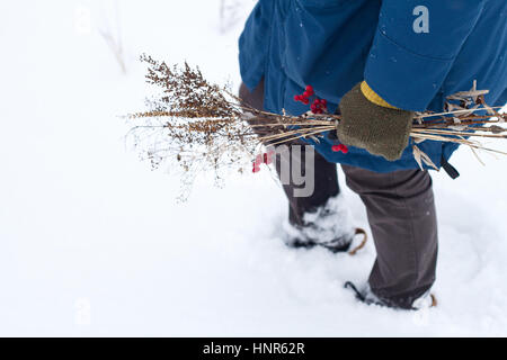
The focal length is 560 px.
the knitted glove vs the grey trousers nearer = The knitted glove.
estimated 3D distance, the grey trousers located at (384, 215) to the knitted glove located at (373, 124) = 0.27 m.
